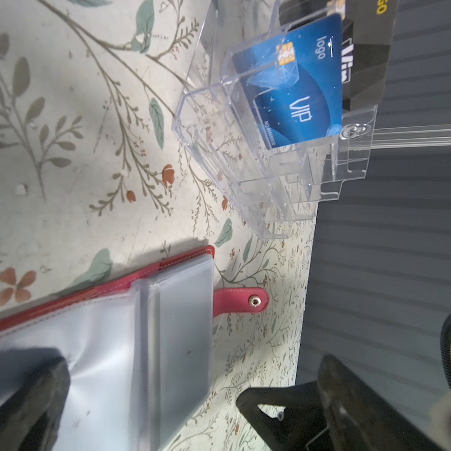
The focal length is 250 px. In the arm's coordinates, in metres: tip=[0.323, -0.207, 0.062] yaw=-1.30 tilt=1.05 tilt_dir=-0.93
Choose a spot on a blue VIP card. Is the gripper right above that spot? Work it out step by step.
Blue VIP card: at (293, 91)
Where the gripper would land: (117, 336)
Error right in the picture ≈ 0.099 m
Error up in the picture ≈ 0.117 m
Picture right, in the arm's axes = (cos(yaw), sin(yaw)) = (cos(-1.30), sin(-1.30)) = (0.267, -0.964)
Picture up, in the arm's axes = (-sin(yaw), cos(yaw)) = (0.964, 0.267)
Move = error right * picture right + error up * picture up = 0.099 * (0.267, -0.964) + 0.117 * (0.964, 0.267) = (0.139, -0.064) m
Goal = tip + move = (0.323, -0.207) + (0.139, -0.064) = (0.462, -0.271) m
Length of the move = sqrt(0.139^2 + (-0.064)^2) = 0.153 m
Lined up (within 0.02 m)? 0.153 >= 0.02, so no
